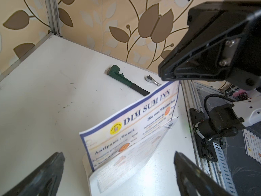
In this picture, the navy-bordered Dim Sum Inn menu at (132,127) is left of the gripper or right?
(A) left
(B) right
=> B
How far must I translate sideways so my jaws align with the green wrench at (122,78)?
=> Right by 17 mm
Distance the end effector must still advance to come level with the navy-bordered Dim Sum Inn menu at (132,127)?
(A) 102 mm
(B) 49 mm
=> B
